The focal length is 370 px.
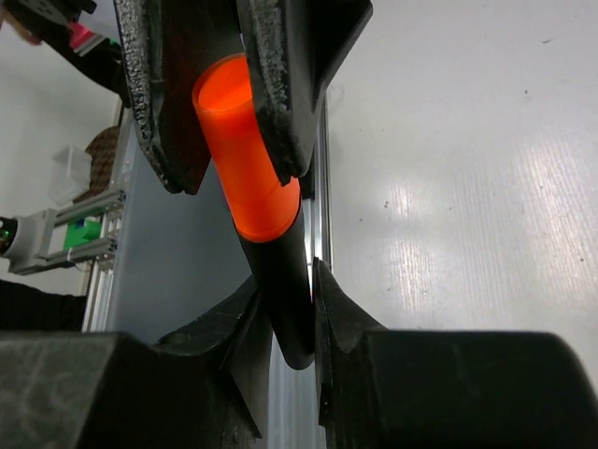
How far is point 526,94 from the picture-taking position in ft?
1.465

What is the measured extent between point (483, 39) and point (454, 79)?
0.067m

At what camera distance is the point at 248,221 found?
84 millimetres

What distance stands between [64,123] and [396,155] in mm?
2147

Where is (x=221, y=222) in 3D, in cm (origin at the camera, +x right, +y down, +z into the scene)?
(-15.0, 0.0, 65.3)

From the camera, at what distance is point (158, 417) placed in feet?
0.102

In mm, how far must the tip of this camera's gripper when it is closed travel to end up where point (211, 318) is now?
64

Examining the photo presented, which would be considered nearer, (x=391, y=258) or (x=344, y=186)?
(x=391, y=258)

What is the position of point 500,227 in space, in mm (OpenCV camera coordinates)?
(221, 6, 416)

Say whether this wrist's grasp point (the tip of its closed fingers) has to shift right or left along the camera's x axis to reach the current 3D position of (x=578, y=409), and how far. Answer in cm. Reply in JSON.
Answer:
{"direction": "right", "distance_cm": 2.8}

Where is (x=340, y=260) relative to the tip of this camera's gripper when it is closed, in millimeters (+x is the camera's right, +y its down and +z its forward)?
(53, 34, 362)

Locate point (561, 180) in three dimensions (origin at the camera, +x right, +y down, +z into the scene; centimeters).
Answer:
(28.0, -4.6, 39.9)

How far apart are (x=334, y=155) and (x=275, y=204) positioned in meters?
0.503

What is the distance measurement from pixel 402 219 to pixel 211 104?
441 mm

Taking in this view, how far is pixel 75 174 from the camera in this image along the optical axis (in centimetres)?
116.6

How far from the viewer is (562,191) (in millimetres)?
395

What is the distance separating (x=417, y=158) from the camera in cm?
49.7

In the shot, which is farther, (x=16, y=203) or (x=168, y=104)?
(x=16, y=203)

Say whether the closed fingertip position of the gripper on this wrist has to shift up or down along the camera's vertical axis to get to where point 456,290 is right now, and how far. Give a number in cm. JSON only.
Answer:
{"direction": "down", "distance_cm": 6.0}

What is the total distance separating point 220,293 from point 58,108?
2.014 meters

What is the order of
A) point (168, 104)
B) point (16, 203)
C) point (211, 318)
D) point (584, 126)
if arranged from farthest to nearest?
point (16, 203) → point (584, 126) → point (211, 318) → point (168, 104)

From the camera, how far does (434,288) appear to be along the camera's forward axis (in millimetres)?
434

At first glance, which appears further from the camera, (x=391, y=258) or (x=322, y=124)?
(x=322, y=124)

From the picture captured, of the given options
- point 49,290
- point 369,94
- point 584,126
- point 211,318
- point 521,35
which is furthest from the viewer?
point 49,290

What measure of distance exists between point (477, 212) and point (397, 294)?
0.137 metres

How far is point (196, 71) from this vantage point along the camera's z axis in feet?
0.234

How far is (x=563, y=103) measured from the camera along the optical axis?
421 mm
